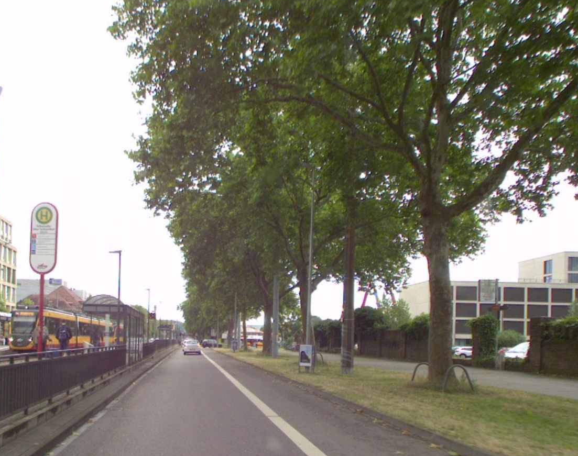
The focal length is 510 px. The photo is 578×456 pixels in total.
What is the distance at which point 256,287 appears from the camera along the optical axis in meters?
48.7

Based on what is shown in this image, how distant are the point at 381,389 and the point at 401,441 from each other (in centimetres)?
690

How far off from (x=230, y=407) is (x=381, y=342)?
3323 cm

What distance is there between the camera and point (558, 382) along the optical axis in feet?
65.8

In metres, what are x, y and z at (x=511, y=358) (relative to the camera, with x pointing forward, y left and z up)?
(26.75, -10.47, -6.41)

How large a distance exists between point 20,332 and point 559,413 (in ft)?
105

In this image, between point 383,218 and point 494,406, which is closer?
point 494,406

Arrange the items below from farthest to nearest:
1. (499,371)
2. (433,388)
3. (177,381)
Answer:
1. (499,371)
2. (177,381)
3. (433,388)

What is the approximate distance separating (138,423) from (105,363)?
663 centimetres

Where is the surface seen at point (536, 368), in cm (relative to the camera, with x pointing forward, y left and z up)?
(2478, -1076, -637)

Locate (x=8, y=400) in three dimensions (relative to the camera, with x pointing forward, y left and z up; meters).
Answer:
(6.13, 3.86, -2.28)

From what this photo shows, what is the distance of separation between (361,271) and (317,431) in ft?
111

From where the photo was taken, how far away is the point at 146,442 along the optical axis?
22.4ft

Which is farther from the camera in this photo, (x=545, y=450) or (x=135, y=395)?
(x=135, y=395)

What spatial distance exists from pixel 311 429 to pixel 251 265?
34.6 metres

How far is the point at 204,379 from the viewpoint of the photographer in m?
18.5

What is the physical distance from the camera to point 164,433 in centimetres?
759

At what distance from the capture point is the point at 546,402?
12.6 metres

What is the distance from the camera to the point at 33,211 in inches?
364

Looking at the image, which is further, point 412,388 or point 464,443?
point 412,388

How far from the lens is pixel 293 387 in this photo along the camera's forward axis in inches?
621

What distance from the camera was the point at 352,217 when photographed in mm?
21651

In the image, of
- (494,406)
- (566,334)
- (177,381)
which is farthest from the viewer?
(566,334)
